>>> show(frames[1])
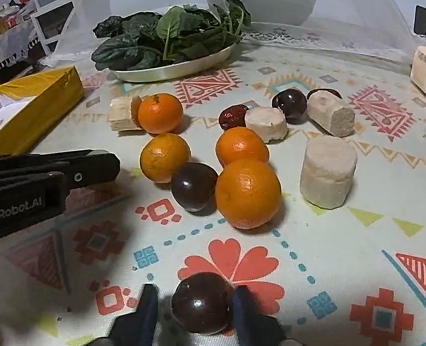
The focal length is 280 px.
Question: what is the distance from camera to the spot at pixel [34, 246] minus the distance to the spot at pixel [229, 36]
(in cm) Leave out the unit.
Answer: -14.3

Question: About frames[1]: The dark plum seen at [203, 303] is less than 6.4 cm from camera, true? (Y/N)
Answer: N.

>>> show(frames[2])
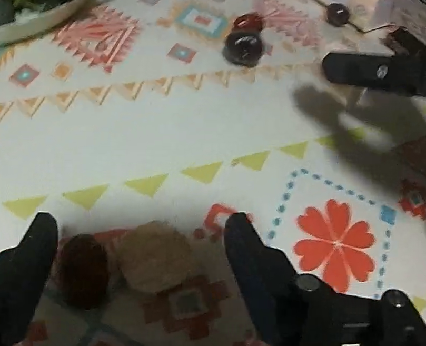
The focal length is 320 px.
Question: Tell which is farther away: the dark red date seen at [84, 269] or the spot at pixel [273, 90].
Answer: spot at pixel [273, 90]

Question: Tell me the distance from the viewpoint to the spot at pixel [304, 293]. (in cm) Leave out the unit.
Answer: 8.2

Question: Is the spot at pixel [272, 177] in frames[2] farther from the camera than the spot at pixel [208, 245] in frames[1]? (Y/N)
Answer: Y.

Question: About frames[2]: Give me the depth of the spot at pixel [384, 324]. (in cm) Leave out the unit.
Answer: 7.0

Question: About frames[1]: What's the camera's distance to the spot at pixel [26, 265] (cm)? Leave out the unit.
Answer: 15.1

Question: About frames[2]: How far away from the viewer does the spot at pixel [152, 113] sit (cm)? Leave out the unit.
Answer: 18.9

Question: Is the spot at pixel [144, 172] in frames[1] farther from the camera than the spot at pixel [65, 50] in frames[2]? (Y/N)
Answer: N.

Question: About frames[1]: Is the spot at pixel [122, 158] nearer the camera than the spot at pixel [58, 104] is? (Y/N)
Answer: Y.

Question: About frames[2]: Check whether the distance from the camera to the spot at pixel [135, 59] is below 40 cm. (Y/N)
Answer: Y.

